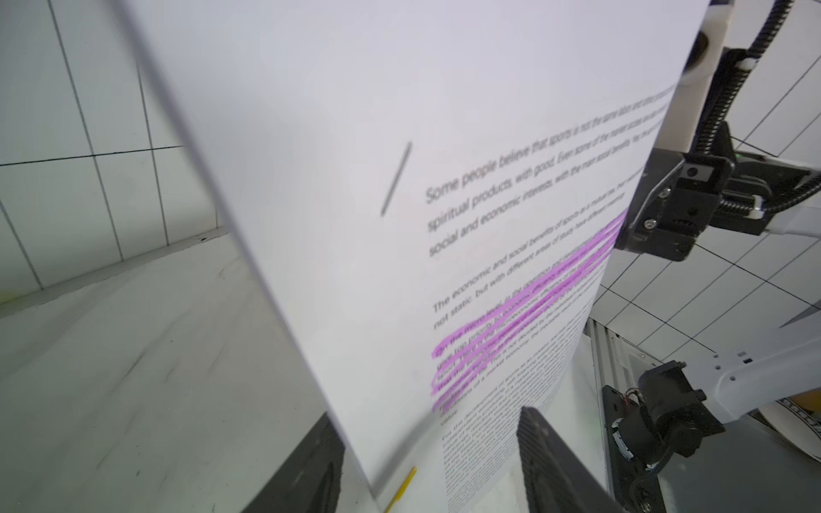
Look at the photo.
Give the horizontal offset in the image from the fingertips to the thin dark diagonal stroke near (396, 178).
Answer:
0.2 inches left
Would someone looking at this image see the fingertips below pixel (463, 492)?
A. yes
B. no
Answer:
B.
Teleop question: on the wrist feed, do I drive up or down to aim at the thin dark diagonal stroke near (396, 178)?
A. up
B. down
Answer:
A.
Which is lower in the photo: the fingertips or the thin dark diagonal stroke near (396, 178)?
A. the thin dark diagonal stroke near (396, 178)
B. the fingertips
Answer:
B.
